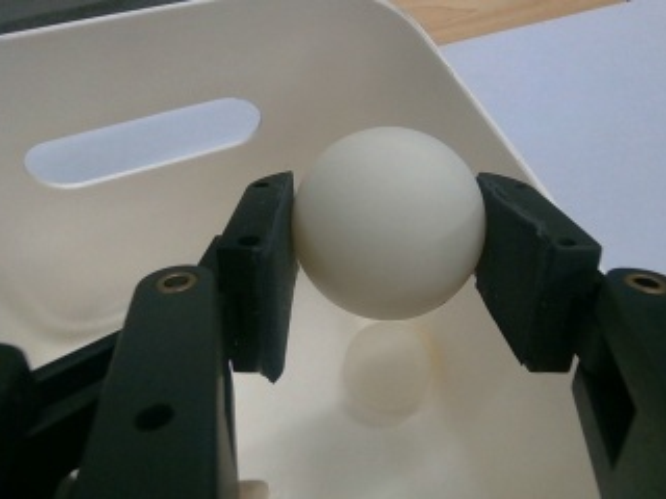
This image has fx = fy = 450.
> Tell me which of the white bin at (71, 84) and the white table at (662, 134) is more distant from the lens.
The white table.
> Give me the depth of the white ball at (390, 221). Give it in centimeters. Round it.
10 cm.
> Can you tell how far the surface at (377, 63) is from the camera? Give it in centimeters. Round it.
15 cm.
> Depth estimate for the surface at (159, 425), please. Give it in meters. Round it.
0.06 m.
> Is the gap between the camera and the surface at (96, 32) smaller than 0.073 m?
No.
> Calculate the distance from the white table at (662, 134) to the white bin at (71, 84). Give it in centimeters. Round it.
36 cm.
